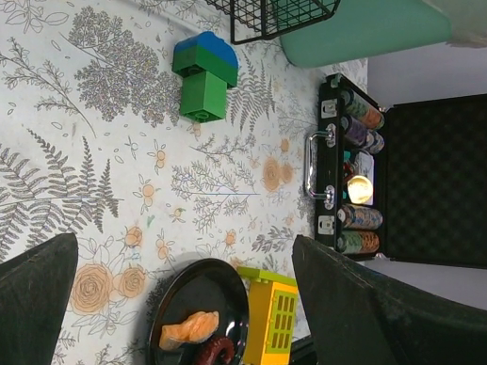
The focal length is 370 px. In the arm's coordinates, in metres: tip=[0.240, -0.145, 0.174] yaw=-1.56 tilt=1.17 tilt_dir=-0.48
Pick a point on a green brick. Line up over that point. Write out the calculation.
Green brick: pixel (202, 89)
Going straight down, the gripper lands at: (18, 234)
Gap right in the picture ≈ 0.150 m
Gap up in the picture ≈ 0.134 m
Picture right, in the arm's axes = (cos(yaw), sin(yaw)) = (cos(-1.56), sin(-1.56)) = (0.011, -1.000)
Picture up, in the arm's axes = (-sin(yaw), cos(yaw)) = (1.000, 0.011)
Move = gap right * picture right + gap up * picture up = 0.150 * (0.011, -1.000) + 0.134 * (1.000, 0.011) = (0.136, -0.149) m
Goal = tip + move = (0.240, -0.145) + (0.136, -0.149) = (0.376, -0.294) m
Distance to move = sqrt(0.136^2 + (-0.149)^2) = 0.202 m
Lined up before moving (within 0.02 m)? 0.202 >= 0.02, so no
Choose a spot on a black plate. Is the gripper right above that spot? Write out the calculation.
Black plate: pixel (209, 285)
Going straight down, the gripper lands at: (18, 234)
Gap right in the picture ≈ 0.195 m
Gap up in the picture ≈ -0.056 m
Picture right, in the arm's axes = (cos(yaw), sin(yaw)) = (cos(-1.56), sin(-1.56)) = (0.011, -1.000)
Picture up, in the arm's axes = (-sin(yaw), cos(yaw)) = (1.000, 0.011)
Move = gap right * picture right + gap up * picture up = 0.195 * (0.011, -1.000) + (-0.056) * (1.000, 0.011) = (-0.054, -0.196) m
Goal = tip + move = (0.240, -0.145) + (-0.054, -0.196) = (0.186, -0.341) m
Distance to move = sqrt((-0.054)^2 + (-0.196)^2) = 0.203 m
Lined up (within 0.02 m)? 0.203 >= 0.02, so no
